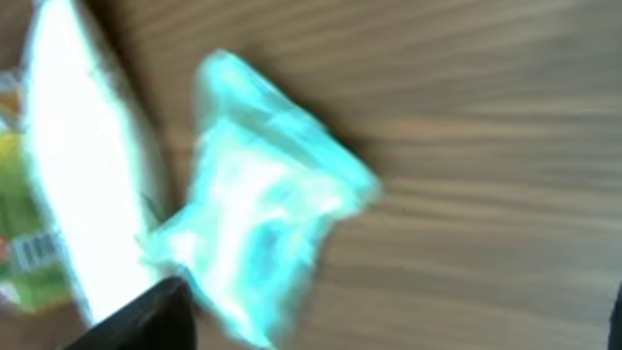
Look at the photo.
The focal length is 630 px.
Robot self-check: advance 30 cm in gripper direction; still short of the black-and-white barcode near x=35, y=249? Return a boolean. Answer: false
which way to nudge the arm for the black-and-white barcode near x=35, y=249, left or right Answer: left
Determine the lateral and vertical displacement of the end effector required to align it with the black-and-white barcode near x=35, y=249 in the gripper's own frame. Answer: left by 21.0 cm and down by 16.6 cm
